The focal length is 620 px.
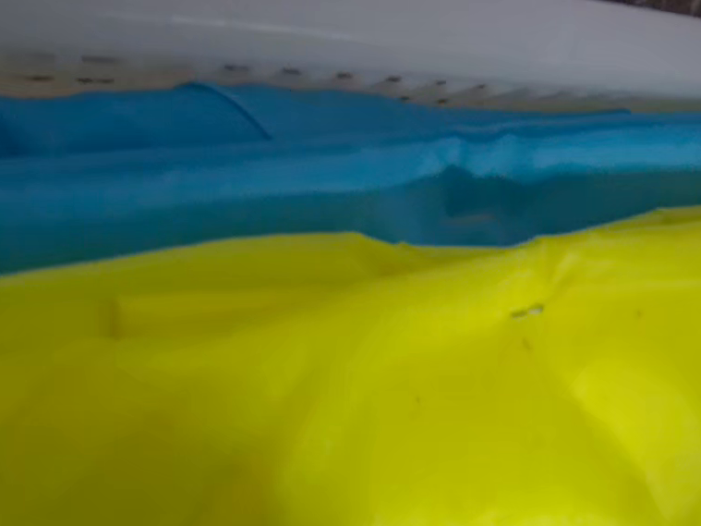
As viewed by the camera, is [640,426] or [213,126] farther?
[640,426]

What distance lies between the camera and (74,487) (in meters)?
0.091

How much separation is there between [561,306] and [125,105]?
82mm

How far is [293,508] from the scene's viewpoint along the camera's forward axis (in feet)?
0.328

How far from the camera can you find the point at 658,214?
12.4cm

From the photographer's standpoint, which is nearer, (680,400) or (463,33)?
(463,33)

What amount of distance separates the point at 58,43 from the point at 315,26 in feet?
0.121

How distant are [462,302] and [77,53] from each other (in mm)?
70

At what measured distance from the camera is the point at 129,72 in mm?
99

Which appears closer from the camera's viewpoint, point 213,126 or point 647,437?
point 213,126

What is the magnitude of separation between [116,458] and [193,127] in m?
0.051

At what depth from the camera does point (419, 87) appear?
11.3cm

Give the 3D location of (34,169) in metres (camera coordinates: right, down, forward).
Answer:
(-0.046, -0.012, 0.093)

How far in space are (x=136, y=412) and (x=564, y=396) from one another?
7.9 cm

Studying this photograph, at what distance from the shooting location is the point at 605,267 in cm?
11.7

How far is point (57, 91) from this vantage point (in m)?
0.102

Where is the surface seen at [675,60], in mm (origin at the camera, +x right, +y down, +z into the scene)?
(62, -35, 121)

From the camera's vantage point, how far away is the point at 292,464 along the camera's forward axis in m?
0.099

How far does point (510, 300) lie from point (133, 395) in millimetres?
65

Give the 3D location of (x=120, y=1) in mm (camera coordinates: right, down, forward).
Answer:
(-31, -33, 89)

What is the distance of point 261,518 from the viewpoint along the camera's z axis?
0.098 meters
